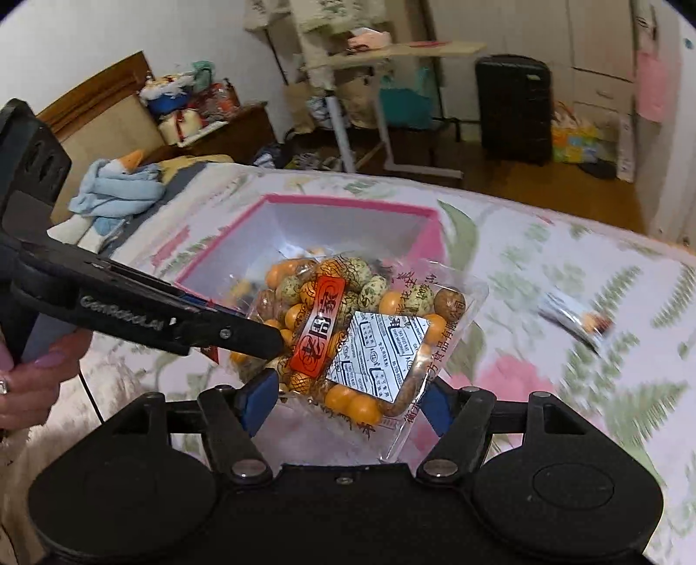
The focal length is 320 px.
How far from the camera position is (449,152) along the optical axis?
1.514 metres

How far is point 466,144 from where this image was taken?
154.9 cm

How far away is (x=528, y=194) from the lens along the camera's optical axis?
1167mm

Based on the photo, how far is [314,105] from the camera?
1.558 metres

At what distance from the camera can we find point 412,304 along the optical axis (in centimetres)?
14.1

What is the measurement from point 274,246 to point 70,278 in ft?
1.454

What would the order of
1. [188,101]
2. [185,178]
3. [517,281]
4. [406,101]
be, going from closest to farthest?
1. [517,281]
2. [185,178]
3. [188,101]
4. [406,101]

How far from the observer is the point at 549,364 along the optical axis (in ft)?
0.949

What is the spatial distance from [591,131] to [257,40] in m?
1.919

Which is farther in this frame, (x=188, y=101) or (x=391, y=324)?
(x=188, y=101)

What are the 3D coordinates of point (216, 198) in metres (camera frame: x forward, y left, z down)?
(0.811, 0.345, -0.285)

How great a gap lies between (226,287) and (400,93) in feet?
4.431

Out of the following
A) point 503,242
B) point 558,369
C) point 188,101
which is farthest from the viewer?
point 188,101

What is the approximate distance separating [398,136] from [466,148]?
39.1 cm

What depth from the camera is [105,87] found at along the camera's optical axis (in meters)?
0.920

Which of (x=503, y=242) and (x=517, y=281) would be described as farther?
(x=503, y=242)

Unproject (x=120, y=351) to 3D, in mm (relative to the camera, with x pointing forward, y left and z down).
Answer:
(506, 419, 92)

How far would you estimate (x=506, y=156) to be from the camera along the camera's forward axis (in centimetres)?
134.6

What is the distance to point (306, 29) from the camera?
3.446 feet

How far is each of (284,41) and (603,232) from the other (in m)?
1.973

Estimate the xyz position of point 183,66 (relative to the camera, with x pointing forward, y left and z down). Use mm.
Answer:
(1175, 807, -1197)

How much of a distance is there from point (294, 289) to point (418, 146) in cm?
152.7

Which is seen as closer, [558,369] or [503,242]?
[558,369]
